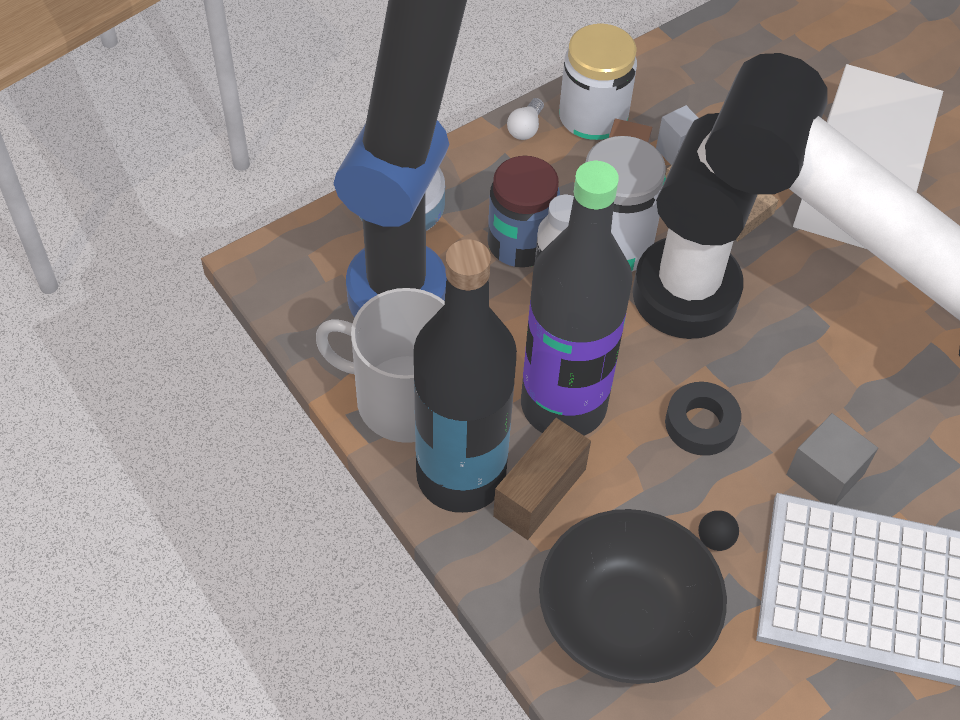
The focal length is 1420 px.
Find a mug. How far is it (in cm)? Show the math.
Location: (388, 351)
Edges: (360, 412), (386, 291)
Size in pixels = sqrt((386 - 360)**2 + (412 - 291)**2) = 124 px
Physical size ~ 10.7 cm
Distance from the camera = focal length * physical size / size in pixels = 1420 * 10.7 / 124 = 122.5 cm
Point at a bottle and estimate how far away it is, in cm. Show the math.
Location: (577, 311)
Edges: (531, 292), (627, 302)
Size in pixels = sqrt((627 - 531)**2 + (302 - 292)**2) = 97 px
Physical size ~ 7.4 cm
Distance from the camera = focal length * physical size / size in pixels = 1420 * 7.4 / 97 = 108.3 cm
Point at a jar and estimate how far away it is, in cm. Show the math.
Location: (597, 80)
Edges: (592, 139), (604, 24)
Size in pixels = sqrt((604 - 592)**2 + (139 - 24)**2) = 116 px
Physical size ~ 11.1 cm
Distance from the camera = focal length * physical size / size in pixels = 1420 * 11.1 / 116 = 135.9 cm
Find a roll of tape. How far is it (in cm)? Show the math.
Location: (697, 435)
Edges: (668, 406), (737, 429)
Size in pixels = sqrt((737 - 668)**2 + (429 - 406)**2) = 73 px
Physical size ~ 6.2 cm
Distance from the camera = focal length * physical size / size in pixels = 1420 * 6.2 / 73 = 120.6 cm
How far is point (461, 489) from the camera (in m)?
1.147
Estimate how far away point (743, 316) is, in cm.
129.7
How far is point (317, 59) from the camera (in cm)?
252.5
